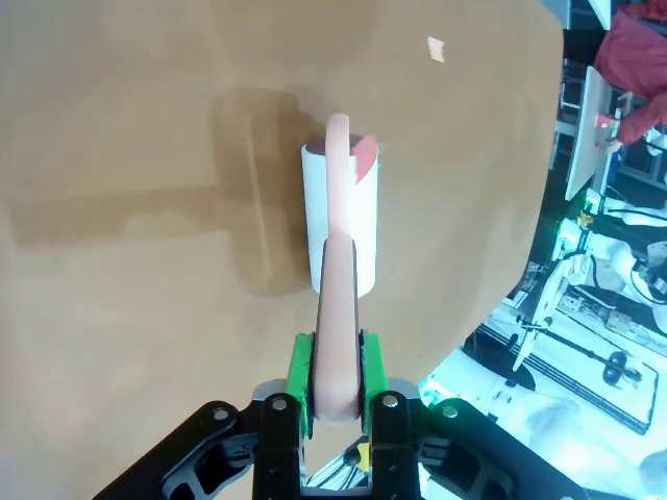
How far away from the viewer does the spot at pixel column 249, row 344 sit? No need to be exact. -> 26 centimeters
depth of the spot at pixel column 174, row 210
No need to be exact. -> 19 centimeters
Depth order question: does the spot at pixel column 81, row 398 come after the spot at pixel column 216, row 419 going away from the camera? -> yes
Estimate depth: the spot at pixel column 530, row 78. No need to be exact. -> 48 centimeters
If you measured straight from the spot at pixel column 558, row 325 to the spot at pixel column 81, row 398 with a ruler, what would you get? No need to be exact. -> 439 centimeters
